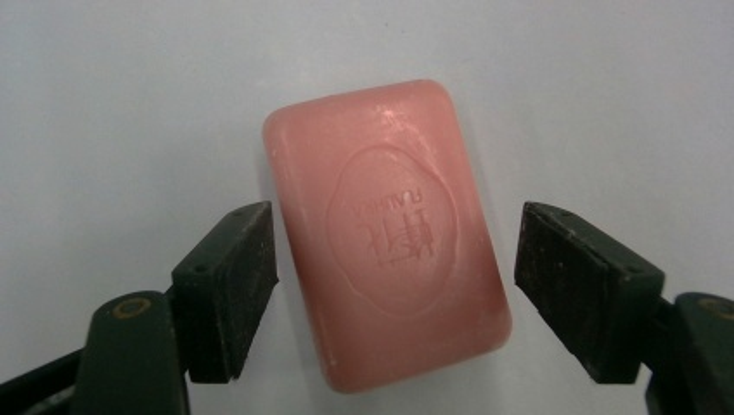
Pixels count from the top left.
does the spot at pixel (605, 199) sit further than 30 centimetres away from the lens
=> No.
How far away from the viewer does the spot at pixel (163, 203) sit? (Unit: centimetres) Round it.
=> It's about 12 centimetres away.
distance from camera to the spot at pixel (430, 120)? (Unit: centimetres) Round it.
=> Around 10 centimetres.
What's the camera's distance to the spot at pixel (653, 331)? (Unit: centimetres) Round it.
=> Estimated at 6 centimetres.
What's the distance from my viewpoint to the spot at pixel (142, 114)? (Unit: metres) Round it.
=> Roughly 0.12 metres.
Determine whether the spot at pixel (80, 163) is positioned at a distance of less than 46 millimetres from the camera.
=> No.
